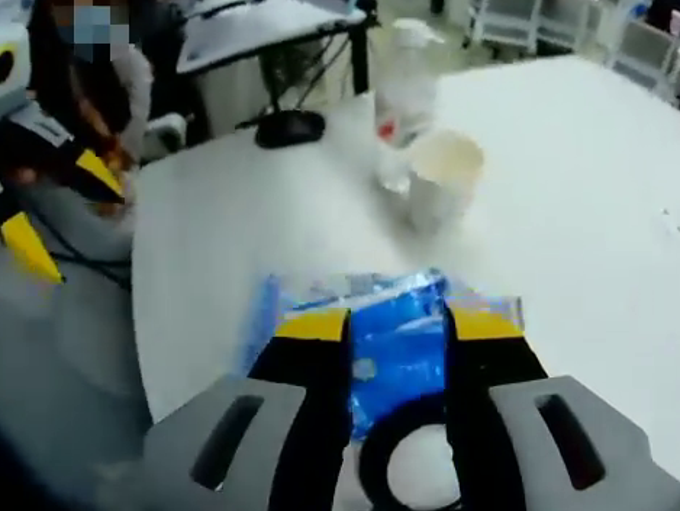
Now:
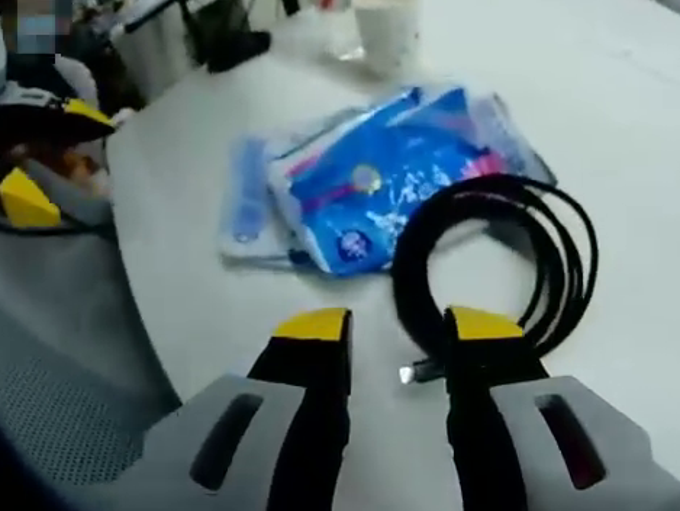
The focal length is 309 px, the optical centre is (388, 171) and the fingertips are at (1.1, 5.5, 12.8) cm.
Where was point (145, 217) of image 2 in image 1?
[159, 291]
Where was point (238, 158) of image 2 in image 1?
[256, 297]
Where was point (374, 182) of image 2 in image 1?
[371, 373]
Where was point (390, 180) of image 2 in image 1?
[387, 371]
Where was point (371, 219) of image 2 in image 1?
[360, 403]
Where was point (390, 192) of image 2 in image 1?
[383, 381]
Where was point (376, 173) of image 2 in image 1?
[375, 369]
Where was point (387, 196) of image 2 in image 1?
[380, 384]
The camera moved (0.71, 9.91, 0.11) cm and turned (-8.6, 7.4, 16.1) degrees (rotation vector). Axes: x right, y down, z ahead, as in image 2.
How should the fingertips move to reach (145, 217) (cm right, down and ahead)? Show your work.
Same point in image 1: (159, 291)
Lens distortion: too large to triangulate
Depth: about 20.9 cm
Right of the camera: about -21.5 cm
Down from the camera: about 4.1 cm
Offset = (right, down, depth) - fingertips = (-21.5, 4.1, 20.9) - (1.1, 5.5, 12.8) = (-22.6, -1.4, 8.1) cm
If I closed now, would that point be between the fingertips? no
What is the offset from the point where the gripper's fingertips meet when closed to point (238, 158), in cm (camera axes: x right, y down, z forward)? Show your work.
Same point in image 1: (256, 297)
Lens distortion: too large to triangulate
Depth: about 20.2 cm
Right of the camera: about -10.7 cm
Down from the camera: about -0.9 cm
Offset = (right, down, depth) - fingertips = (-10.7, -0.9, 20.2) - (1.1, 5.5, 12.8) = (-11.8, -6.4, 7.4) cm
If I closed now, would that point be between the fingertips? no
